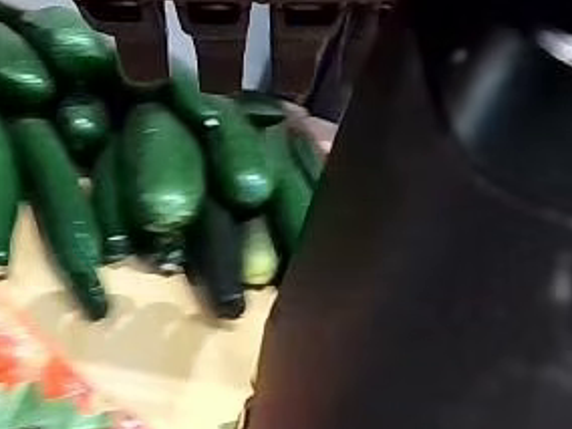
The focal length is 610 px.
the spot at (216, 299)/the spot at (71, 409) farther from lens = the spot at (216, 299)
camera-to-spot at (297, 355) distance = 77 mm
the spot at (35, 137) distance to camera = 345 mm
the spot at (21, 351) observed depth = 202 mm
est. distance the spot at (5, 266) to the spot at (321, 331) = 247 mm
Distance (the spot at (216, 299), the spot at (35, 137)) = 140 mm
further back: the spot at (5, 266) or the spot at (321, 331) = the spot at (5, 266)
